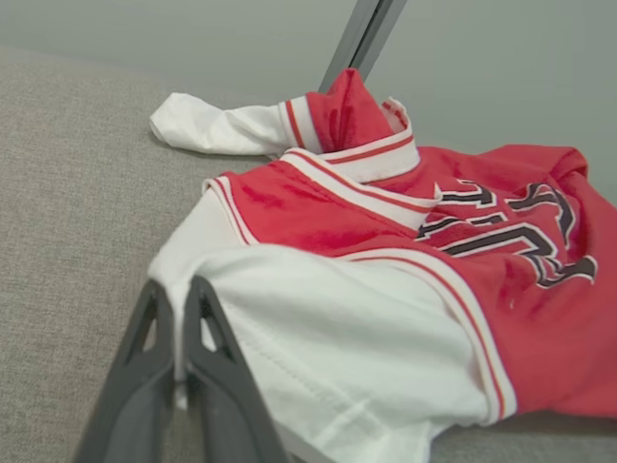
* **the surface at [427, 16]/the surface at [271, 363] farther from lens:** The surface at [427, 16].
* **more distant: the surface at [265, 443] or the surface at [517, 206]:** The surface at [517, 206].
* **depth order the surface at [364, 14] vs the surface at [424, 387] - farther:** The surface at [364, 14].
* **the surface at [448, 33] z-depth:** 70.9 cm.
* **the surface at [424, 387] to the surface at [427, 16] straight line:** 64.6 cm.
